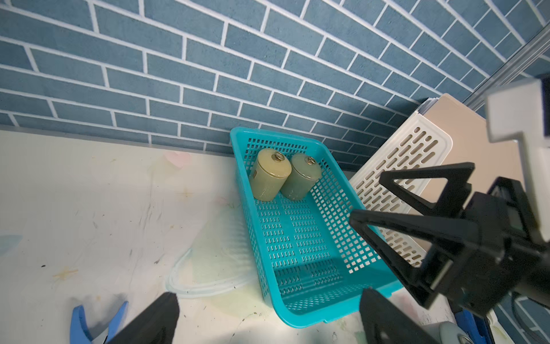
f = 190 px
Question: Is the yellow-green canister at (272, 167) too wide to fit in a gripper that opens to 6 inches? Answer yes or no.
Answer: no

Question: To bring the yellow-green canister at (272, 167) over to the teal basket at (318, 264), does the robot need to move it down or up in the image?
Answer: down

